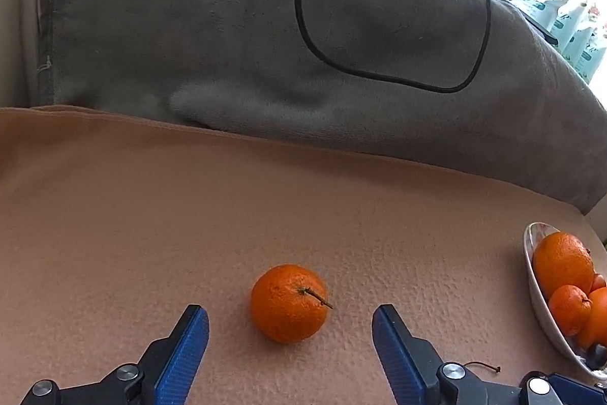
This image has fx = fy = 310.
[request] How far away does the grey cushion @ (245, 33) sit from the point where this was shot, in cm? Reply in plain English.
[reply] The grey cushion @ (245, 33) lies at roughly 17.8 centimetres from the camera.
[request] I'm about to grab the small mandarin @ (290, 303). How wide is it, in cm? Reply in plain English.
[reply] From the image, the width of the small mandarin @ (290, 303) is estimated at 3.7 centimetres.
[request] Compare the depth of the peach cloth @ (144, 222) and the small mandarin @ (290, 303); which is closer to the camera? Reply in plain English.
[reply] Of the peach cloth @ (144, 222) and the small mandarin @ (290, 303), nearest the camera position is the small mandarin.
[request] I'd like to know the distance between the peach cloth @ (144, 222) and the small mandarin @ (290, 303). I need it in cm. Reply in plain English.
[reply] The segment joining the peach cloth @ (144, 222) and the small mandarin @ (290, 303) has a length of 10.0 centimetres.
